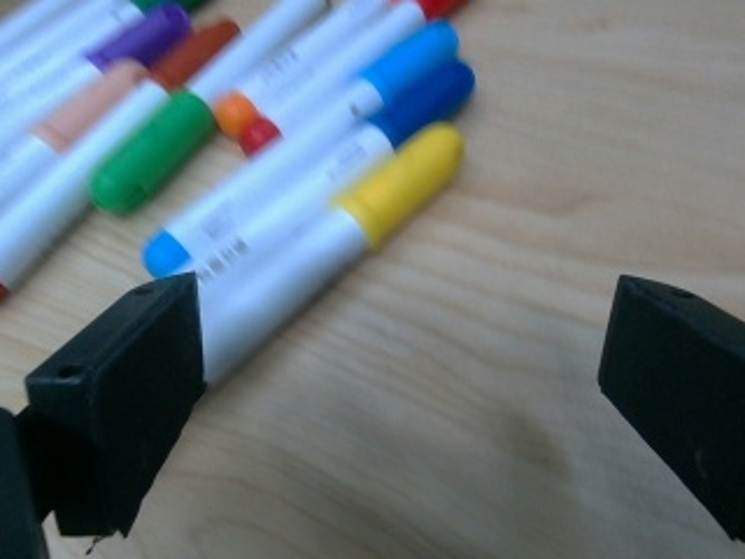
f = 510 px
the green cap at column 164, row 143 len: 5 cm
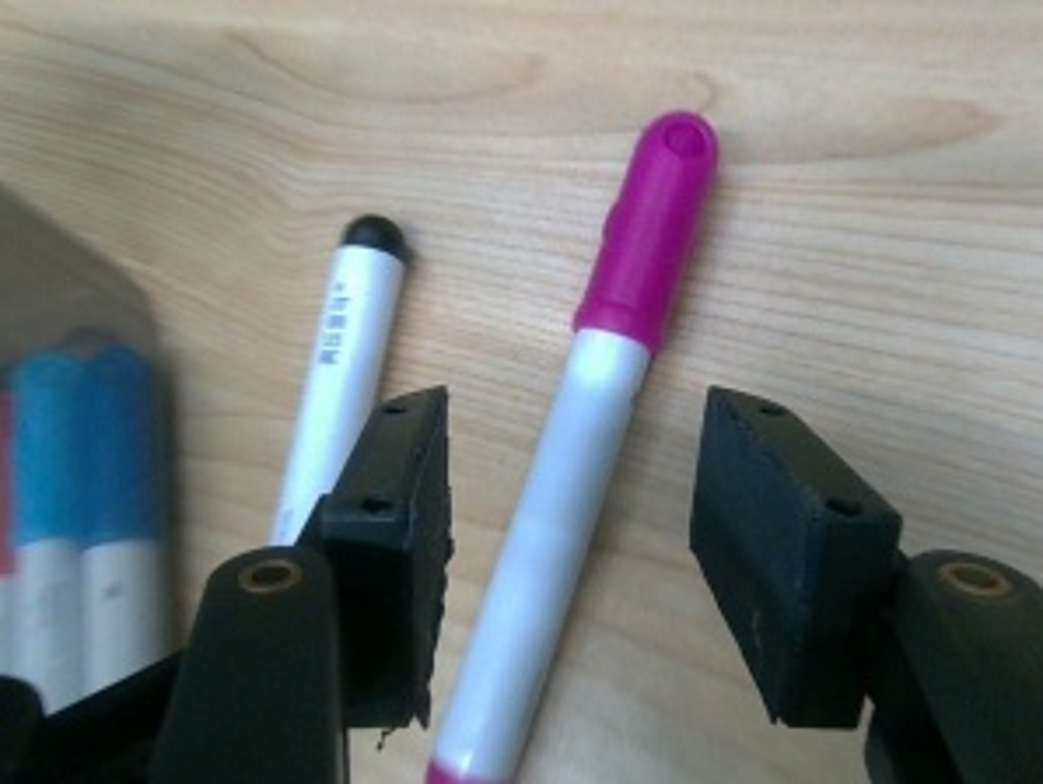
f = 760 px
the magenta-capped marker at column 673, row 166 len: 5 cm
